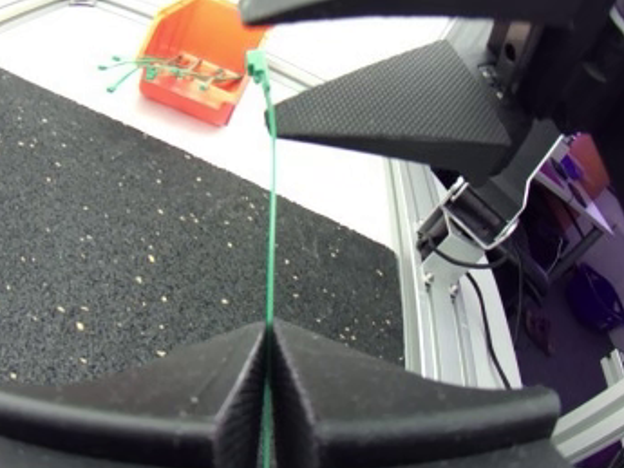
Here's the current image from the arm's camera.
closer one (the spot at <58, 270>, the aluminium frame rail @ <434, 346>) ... the spot at <58, 270>
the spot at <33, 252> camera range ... 270 millimetres
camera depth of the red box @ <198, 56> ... 633 millimetres
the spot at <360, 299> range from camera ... 426 millimetres
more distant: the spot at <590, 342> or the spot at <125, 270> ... the spot at <590, 342>
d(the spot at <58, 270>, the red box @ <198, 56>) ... 489 millimetres
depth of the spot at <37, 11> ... 520 millimetres
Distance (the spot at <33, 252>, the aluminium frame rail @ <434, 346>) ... 383 millimetres
